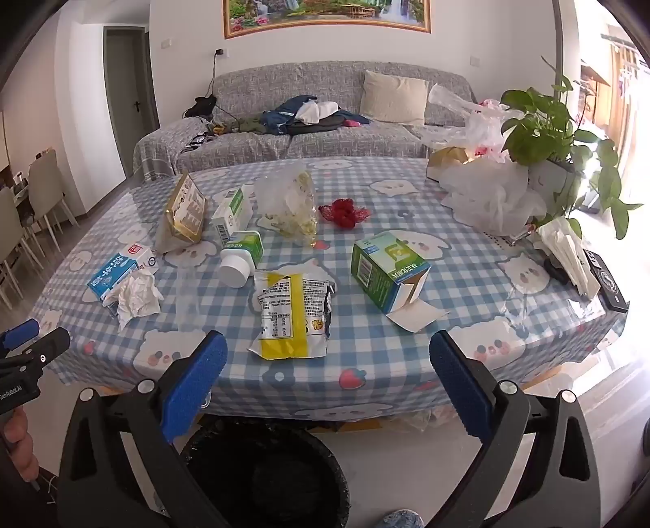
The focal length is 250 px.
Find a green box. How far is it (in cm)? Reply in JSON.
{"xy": [386, 268], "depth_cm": 24.2}
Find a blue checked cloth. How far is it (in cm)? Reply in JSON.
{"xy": [511, 318], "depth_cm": 24.0}
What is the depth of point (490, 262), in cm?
31.6
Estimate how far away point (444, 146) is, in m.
0.510
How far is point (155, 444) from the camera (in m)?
0.038
